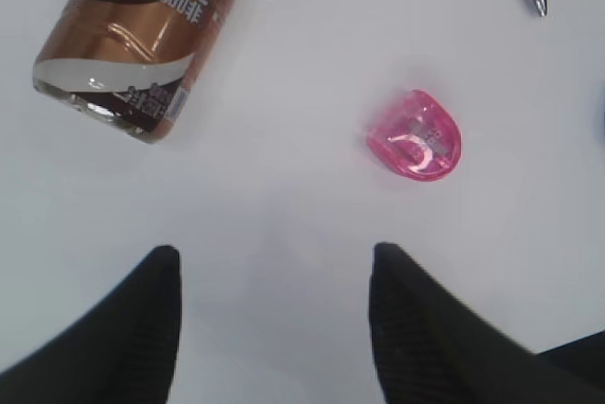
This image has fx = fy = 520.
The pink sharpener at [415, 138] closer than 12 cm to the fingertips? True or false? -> false
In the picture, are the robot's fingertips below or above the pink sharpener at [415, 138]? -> below
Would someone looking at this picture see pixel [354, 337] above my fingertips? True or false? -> false
